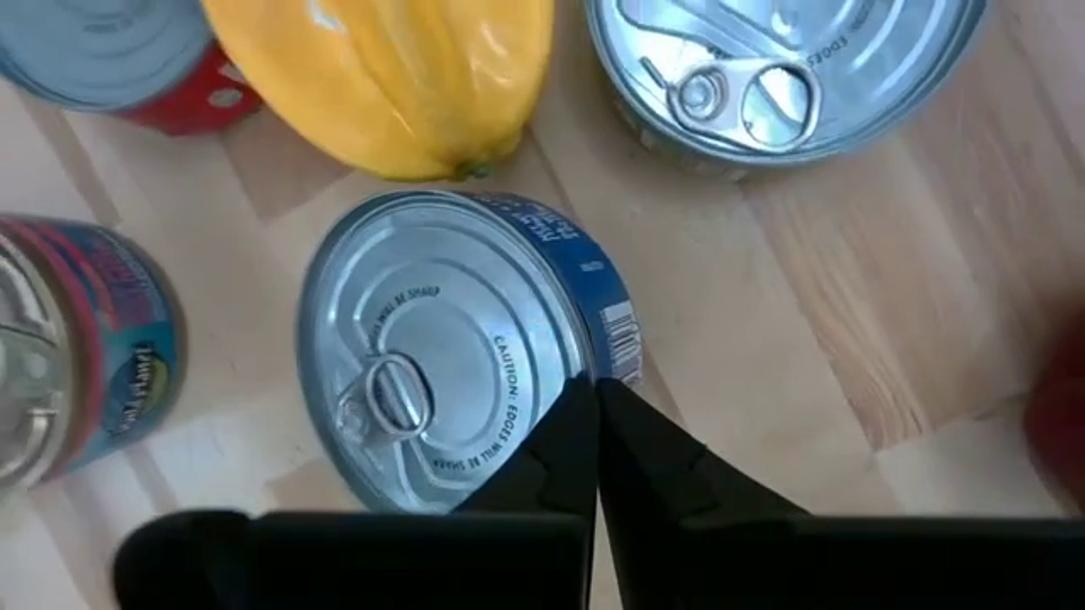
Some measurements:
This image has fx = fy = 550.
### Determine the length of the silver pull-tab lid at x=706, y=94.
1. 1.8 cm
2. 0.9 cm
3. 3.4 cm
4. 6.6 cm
3.

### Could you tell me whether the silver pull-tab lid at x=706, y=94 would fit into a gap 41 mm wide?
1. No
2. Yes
2.

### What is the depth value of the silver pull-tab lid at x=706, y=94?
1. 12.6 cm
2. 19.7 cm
1.

